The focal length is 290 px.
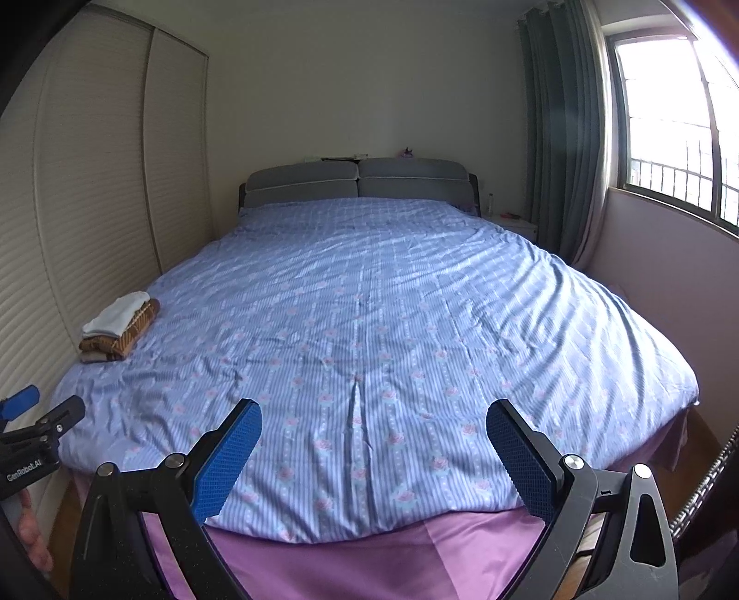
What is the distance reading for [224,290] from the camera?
746 mm

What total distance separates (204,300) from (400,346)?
1.861ft

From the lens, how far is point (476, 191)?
2018mm

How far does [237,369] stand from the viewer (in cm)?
47.9

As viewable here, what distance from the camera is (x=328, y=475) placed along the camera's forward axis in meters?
0.322

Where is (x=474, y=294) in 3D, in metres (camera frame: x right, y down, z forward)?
(0.254, -0.058, 0.689)

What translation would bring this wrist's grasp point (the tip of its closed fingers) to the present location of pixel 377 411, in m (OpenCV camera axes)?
(0.004, 0.104, 0.277)

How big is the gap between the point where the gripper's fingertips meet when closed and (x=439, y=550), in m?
0.244

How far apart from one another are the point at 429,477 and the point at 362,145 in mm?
2368

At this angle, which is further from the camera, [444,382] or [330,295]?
[330,295]

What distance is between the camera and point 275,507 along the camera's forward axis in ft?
0.928

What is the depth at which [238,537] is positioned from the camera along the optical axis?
244mm

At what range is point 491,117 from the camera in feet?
6.117

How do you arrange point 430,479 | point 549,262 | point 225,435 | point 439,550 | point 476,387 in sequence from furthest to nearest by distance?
1. point 549,262
2. point 476,387
3. point 430,479
4. point 439,550
5. point 225,435

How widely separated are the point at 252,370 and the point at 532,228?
240.6cm

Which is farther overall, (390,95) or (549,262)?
(390,95)

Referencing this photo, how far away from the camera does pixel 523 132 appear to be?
6.236 ft

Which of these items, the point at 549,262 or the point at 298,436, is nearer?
the point at 298,436

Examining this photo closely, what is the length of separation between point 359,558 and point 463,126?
267.0 centimetres

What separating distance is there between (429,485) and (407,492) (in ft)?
0.095

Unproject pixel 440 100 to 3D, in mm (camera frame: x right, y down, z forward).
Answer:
(564, -1832, 1828)

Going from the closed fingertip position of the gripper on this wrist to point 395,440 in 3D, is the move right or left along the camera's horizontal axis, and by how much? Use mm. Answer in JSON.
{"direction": "right", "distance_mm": 28}

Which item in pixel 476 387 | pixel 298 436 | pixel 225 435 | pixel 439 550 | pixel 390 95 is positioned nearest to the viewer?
pixel 225 435

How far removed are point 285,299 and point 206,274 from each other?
0.432 m

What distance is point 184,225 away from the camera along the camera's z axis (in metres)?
1.787

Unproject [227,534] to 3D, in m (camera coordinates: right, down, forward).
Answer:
(-0.185, 0.273, 0.242)

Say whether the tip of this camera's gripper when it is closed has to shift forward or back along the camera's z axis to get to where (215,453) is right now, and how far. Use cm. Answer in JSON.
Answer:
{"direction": "back", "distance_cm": 5.8}
